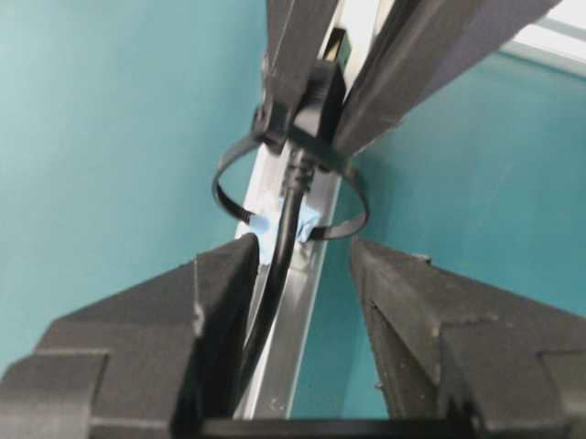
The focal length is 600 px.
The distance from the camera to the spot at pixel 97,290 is two hundred three millimetres.
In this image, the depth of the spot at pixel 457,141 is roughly two hundred forty-five millimetres.
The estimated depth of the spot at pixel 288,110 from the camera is one hundred twenty-two millimetres.
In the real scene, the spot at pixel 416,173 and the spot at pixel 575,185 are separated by sixty-nine millimetres, point to point.
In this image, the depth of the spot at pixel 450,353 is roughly seventy-six millimetres.
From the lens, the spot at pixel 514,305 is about ninety millimetres away.
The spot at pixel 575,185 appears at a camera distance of two hundred forty-six millimetres.
